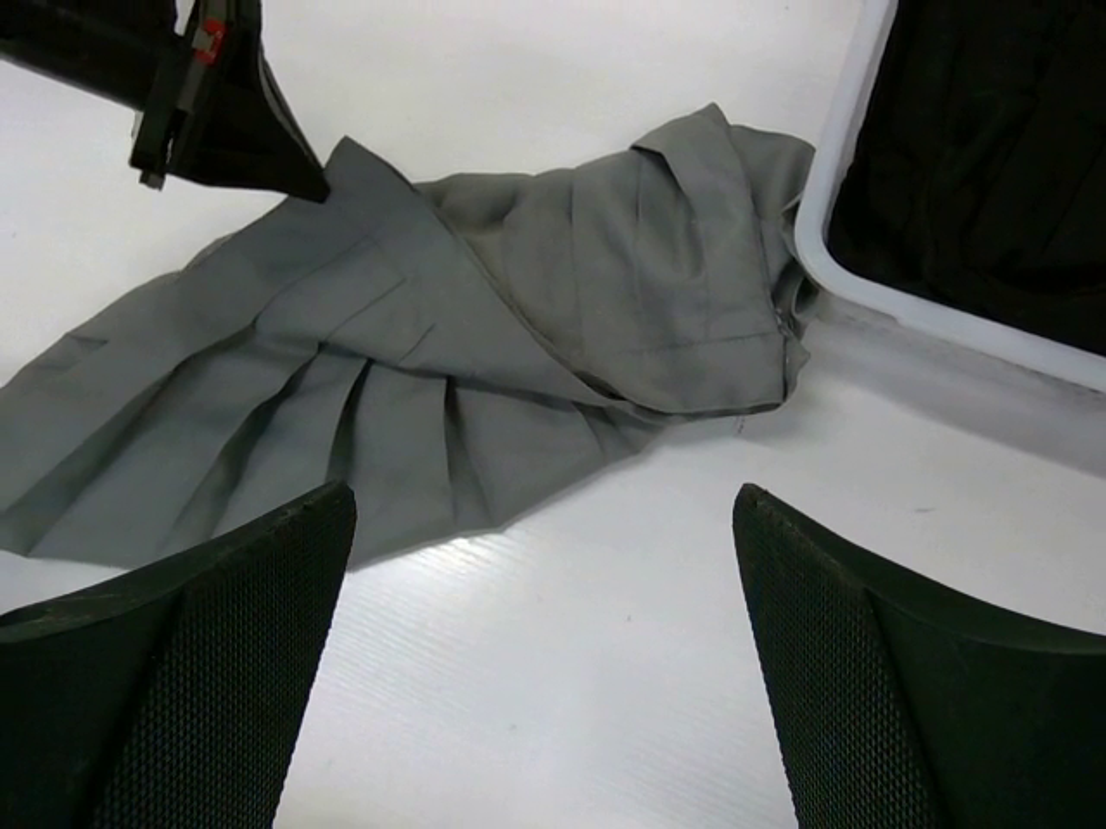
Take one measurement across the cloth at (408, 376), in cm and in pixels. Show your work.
Actual size: about 22.4 cm
Edges: (389, 166), (423, 541)
Apparent size = sqrt((423 - 389)^2 + (541 - 166)^2) = 377 px
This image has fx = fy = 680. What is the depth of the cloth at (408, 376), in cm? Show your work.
Distance from the camera = focal length * actual size / apparent size = 680 * 22.4 / 377 = 40.4 cm
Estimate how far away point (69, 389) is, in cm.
40.9
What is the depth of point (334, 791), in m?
0.37
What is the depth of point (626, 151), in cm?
44.1
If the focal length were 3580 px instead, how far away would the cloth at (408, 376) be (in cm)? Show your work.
Distance from the camera = focal length * actual size / apparent size = 3580 * 22.4 / 377 = 212.7 cm
